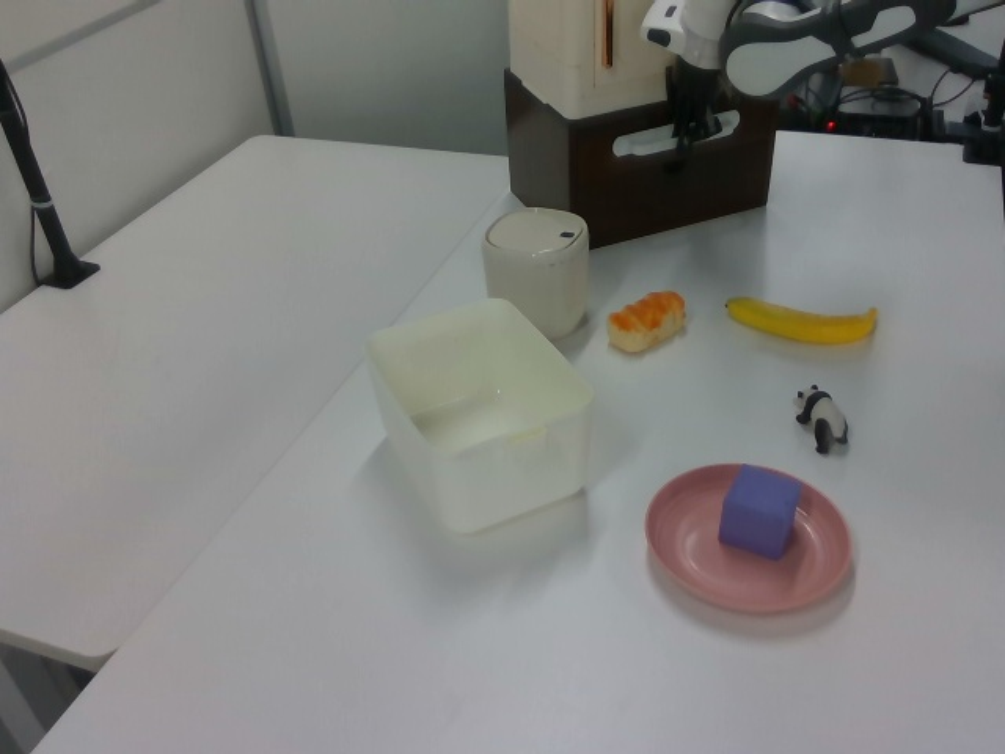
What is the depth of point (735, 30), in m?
1.068
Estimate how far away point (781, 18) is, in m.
1.049
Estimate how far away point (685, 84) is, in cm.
125.9
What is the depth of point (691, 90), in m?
1.261
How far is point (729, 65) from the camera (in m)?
1.086
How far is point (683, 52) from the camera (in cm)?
121.7
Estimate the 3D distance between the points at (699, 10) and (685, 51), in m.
0.065
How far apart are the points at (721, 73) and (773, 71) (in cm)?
18.6
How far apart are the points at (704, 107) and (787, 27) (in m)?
0.252
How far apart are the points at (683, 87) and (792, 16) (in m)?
0.227
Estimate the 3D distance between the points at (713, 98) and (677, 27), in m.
0.118
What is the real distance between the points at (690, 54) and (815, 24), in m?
0.222
